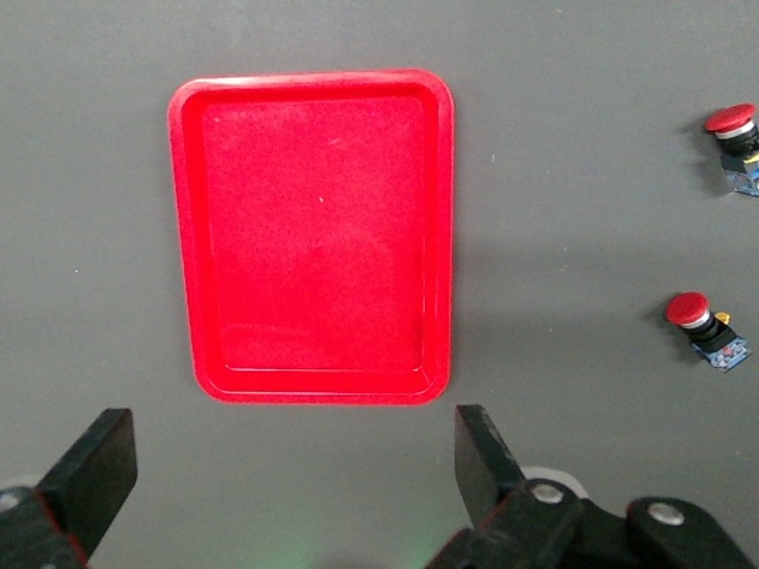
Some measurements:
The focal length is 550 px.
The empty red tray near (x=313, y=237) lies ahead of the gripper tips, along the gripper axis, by 39.6 centimeters.
